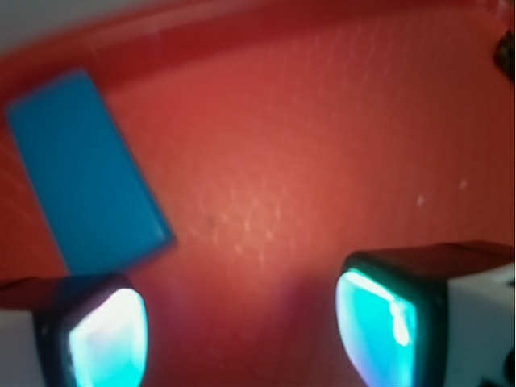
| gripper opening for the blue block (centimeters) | 3.6 |
